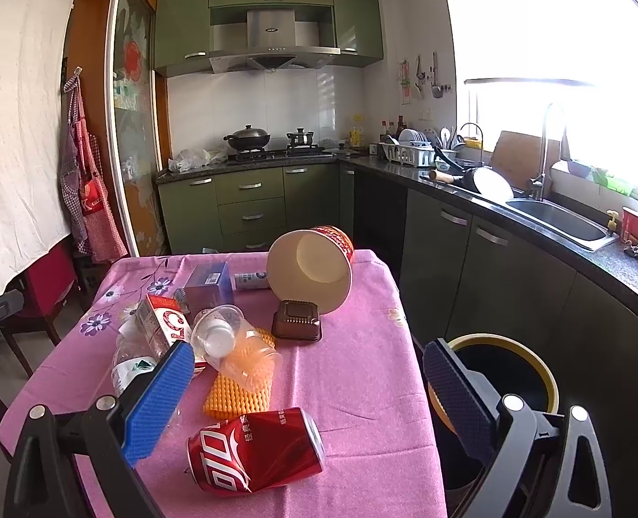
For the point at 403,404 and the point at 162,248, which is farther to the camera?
the point at 162,248

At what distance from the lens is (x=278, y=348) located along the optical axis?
0.372m

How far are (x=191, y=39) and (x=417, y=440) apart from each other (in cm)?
235.7

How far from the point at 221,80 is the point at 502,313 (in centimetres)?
245.0

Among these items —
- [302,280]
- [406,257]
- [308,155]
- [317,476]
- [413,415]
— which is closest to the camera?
[317,476]

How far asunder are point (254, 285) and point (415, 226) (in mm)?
865

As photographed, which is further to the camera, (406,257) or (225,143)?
(225,143)

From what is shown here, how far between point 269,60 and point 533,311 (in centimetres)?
220.0

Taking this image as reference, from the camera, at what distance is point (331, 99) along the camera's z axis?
221.6cm

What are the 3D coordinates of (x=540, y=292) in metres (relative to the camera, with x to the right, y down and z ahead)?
(0.585, 0.081, 0.568)

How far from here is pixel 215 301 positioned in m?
0.383

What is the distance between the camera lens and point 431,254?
1066 millimetres

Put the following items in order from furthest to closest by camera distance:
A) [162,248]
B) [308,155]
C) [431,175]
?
1. [308,155]
2. [162,248]
3. [431,175]

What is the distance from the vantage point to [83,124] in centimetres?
89.2

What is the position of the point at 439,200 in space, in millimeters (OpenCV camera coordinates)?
(447, -219, 963)

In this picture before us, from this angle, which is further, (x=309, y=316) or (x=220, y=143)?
(x=220, y=143)

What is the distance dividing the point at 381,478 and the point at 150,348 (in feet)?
0.988

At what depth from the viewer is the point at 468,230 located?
83.6 cm

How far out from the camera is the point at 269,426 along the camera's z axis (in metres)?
0.201

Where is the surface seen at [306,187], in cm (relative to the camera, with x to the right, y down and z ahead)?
(-8.5, -50.5, 195.6)

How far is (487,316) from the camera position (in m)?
0.782

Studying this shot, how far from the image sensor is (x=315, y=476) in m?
0.205

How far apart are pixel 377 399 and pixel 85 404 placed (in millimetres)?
383
